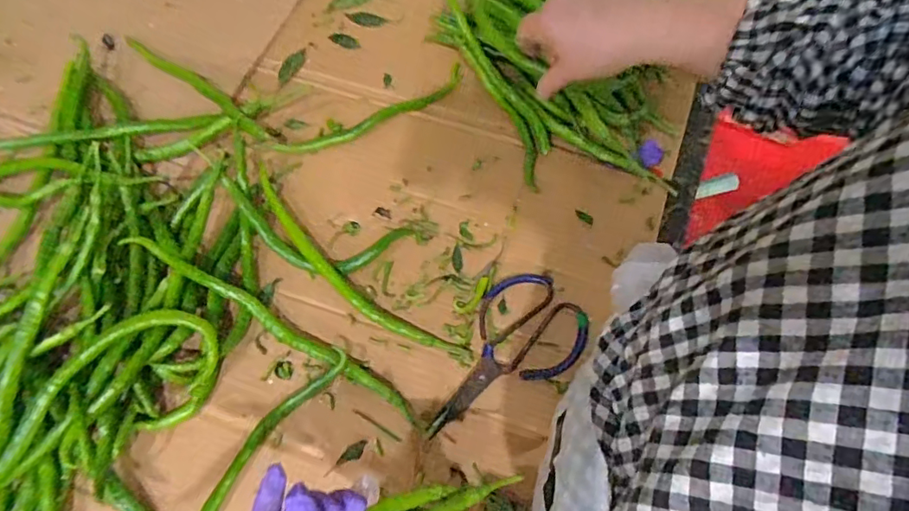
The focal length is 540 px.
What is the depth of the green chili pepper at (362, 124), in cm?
61.2
